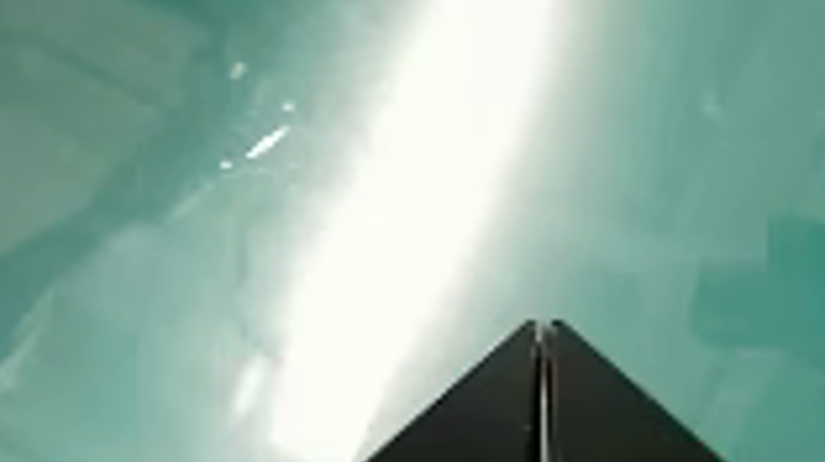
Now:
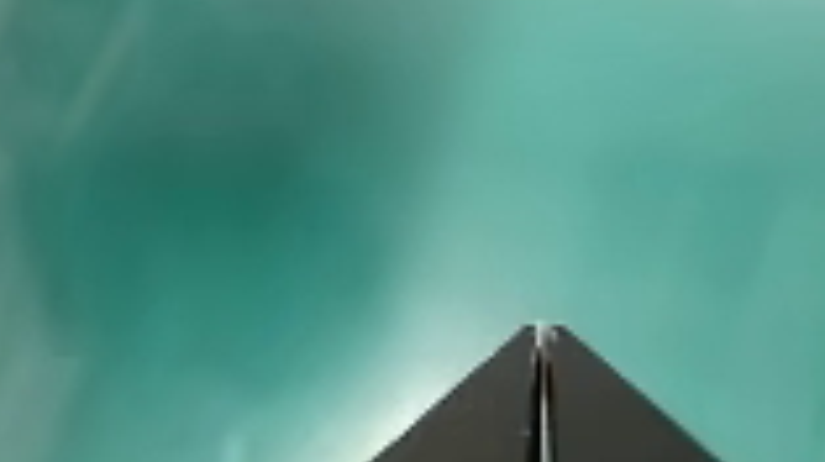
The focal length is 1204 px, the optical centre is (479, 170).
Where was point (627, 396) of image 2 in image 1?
on the gripper
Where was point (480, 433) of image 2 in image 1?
on the gripper
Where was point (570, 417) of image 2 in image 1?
on the gripper
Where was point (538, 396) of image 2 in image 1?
on the gripper
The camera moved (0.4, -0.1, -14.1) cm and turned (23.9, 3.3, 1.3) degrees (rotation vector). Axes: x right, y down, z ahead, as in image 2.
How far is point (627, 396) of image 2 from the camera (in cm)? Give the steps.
Same point in image 1: it moves with the camera, so can't triangulate
Estimated depth: about 14.0 cm
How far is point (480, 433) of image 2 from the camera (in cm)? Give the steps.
Same point in image 1: it moves with the camera, so can't triangulate
Estimated depth: about 12.8 cm
